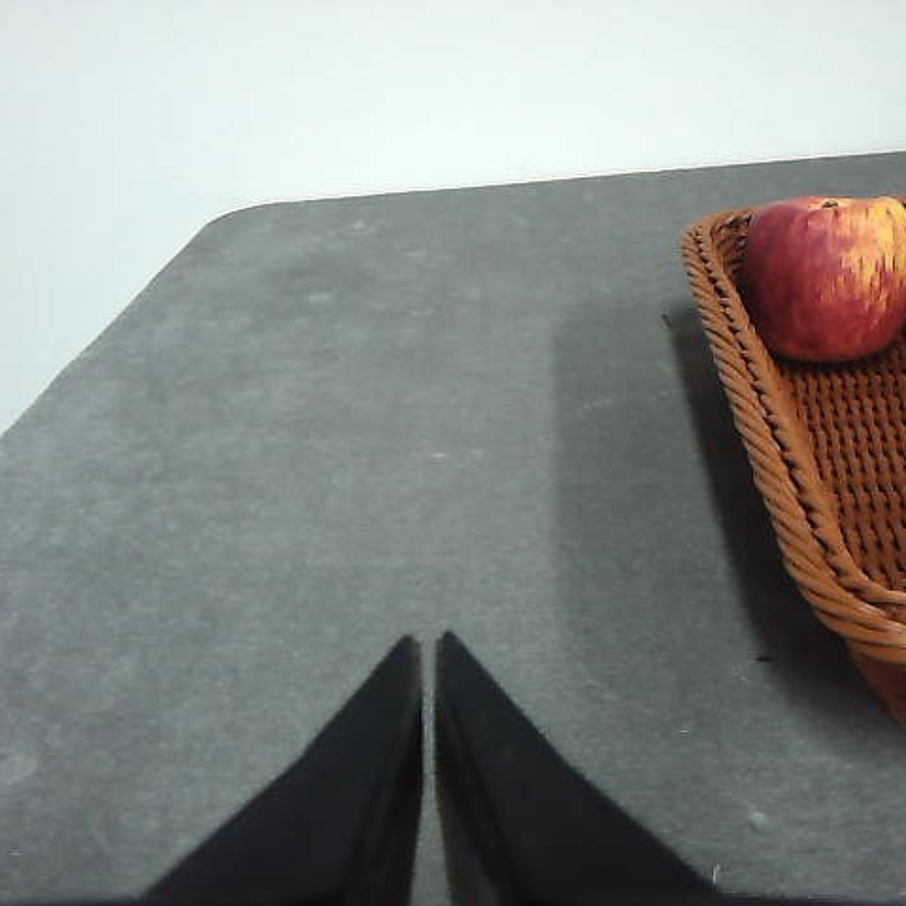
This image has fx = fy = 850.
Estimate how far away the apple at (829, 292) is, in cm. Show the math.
True size ≈ 6.7 cm
Endpoints: (829, 197), (829, 361)
Apparent size = 361 − 197 = 164 px
Depth = focal length × true size ÷ apparent size = 850 × 6.7 ÷ 164 = 34.7 cm
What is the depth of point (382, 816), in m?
0.084
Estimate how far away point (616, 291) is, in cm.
50.3
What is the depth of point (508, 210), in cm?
65.9
